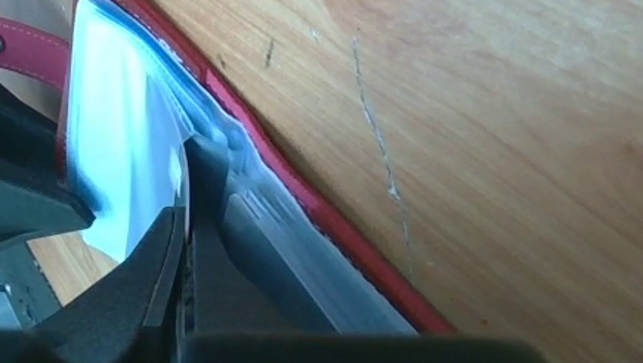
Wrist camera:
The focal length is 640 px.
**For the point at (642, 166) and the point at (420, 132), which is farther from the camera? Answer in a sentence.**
Of the point at (642, 166) and the point at (420, 132), the one sitting further away is the point at (420, 132).

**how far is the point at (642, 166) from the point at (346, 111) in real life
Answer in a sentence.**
The 3D distance between the point at (346, 111) and the point at (642, 166) comes to 1.9 in.

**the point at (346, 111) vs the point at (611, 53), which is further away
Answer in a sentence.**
Seen from the camera, of the point at (346, 111) and the point at (611, 53) the further one is the point at (346, 111).

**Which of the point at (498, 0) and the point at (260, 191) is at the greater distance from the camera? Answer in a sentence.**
Given the point at (498, 0) and the point at (260, 191), the farther one from the lens is the point at (260, 191).

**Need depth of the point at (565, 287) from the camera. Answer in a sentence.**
The point at (565, 287) appears at a camera distance of 3.6 in.

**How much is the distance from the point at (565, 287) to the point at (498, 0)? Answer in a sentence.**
Going straight from the point at (565, 287) to the point at (498, 0) covers 1.5 in.

